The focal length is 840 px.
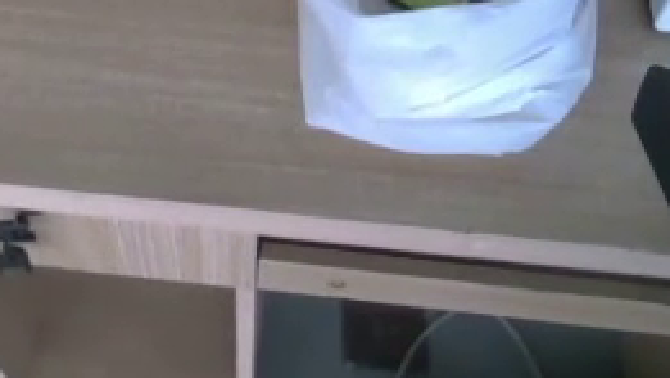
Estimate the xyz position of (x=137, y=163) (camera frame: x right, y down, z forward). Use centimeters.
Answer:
(-11.4, -1.4, 48.0)

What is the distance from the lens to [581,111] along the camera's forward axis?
536mm

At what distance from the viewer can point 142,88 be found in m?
0.507

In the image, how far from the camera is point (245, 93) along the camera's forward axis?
51.4 centimetres

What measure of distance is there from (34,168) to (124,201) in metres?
0.056

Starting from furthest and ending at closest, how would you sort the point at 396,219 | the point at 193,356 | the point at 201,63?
1. the point at 193,356
2. the point at 201,63
3. the point at 396,219

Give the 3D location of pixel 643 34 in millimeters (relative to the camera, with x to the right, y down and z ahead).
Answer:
(195, -100, 574)

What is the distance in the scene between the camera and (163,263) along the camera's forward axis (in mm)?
576

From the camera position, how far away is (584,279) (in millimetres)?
558

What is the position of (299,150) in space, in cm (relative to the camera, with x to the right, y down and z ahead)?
(-2.3, -2.2, 49.7)

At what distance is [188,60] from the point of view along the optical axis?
0.522 m

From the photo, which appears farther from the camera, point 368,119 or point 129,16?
point 129,16

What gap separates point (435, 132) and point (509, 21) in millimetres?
73

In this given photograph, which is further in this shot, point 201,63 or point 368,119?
point 201,63

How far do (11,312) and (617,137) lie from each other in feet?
2.162

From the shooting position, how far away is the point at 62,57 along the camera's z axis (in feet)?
1.682

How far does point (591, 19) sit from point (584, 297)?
6.92 inches

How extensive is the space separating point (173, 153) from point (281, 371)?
709mm

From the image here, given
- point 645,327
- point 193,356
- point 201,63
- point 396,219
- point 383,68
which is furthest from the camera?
point 193,356

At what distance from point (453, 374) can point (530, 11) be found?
80.8cm

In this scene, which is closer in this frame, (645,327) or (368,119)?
(368,119)

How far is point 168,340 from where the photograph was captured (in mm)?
1029

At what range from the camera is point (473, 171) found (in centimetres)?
50.3
